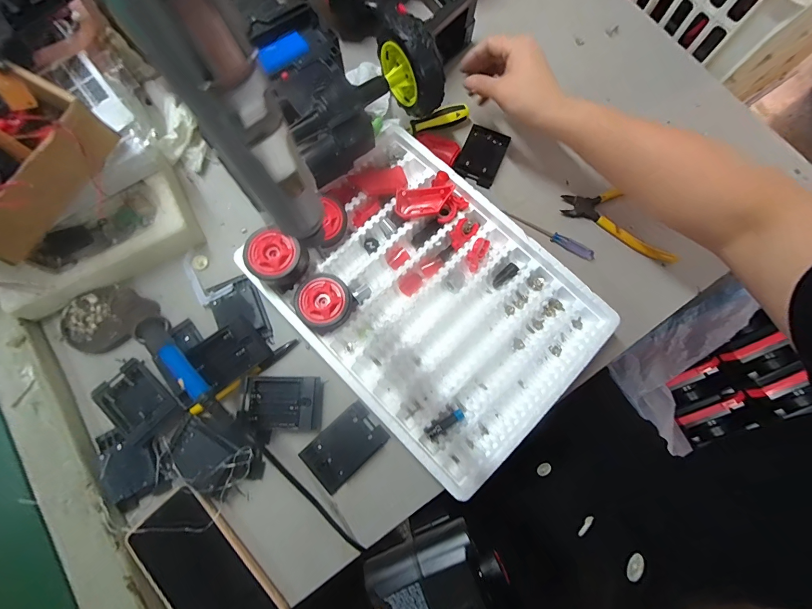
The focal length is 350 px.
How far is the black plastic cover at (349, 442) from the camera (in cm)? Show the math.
Edges: (314, 475), (375, 417)
Real span ≈ 8.8 cm
Span in the image = √((375 − 314)² + (475 − 417)²) = 84 px
Distance = focal length × real span ÷ span in the image = 350 × 8.8 ÷ 84 = 36.7 cm
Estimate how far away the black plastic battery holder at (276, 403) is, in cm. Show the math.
Edges: (241, 403), (322, 403)
Real span ≈ 8.6 cm
Span in the image = 322 − 241 = 81 px
Distance = focal length × real span ÷ span in the image = 350 × 8.6 ÷ 81 = 37.2 cm
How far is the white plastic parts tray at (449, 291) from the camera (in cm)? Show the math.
Edges: (239, 248), (479, 488)
Real span ≈ 37.2 cm
Span in the image = √((479 − 239)² + (488 − 248)²) = 339 px
Distance = focal length × real span ÷ span in the image = 350 × 37.2 ÷ 339 = 38.4 cm
